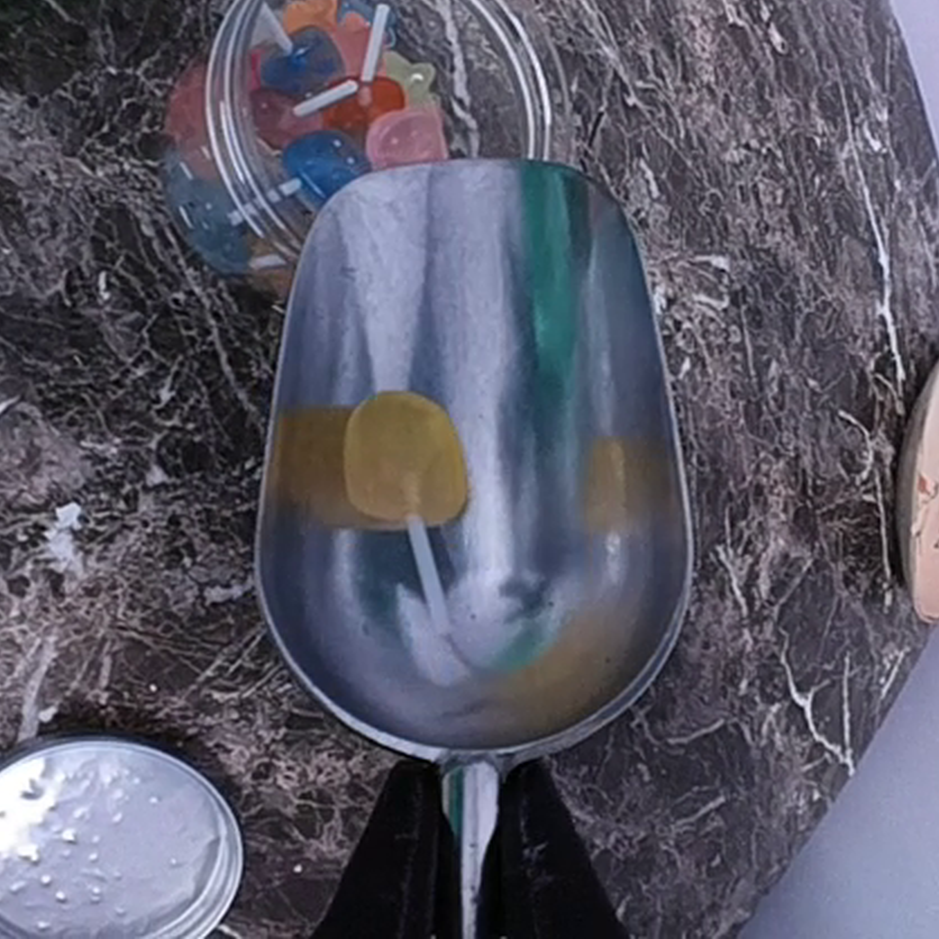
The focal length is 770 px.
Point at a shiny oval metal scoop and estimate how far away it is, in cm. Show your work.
Pixel: (472, 286)
Opposite edges: (260, 563), (686, 514)
Size in pixels = sqrt((686 - 260)^2 + (563 - 514)^2) = 429 px
True size ≈ 5.6 cm
Distance = focal length * true size / size in pixels = 770 * 5.6 / 429 = 10.1 cm
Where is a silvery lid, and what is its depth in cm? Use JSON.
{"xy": [93, 836], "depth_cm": 17.4}
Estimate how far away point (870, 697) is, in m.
0.44
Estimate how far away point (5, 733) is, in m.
0.16
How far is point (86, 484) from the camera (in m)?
0.17
